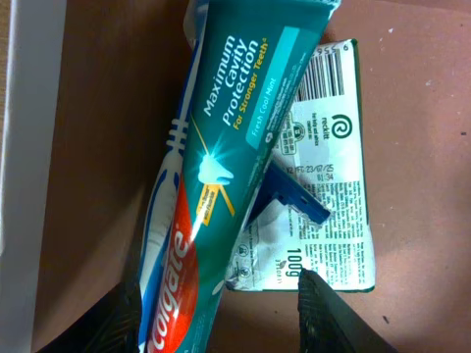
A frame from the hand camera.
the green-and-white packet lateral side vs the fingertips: Right.
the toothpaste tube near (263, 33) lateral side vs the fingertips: Right.
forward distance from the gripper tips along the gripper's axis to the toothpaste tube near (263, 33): 1.1 cm.
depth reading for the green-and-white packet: 11.4 cm.
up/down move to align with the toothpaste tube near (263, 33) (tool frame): Up 7.0 cm.
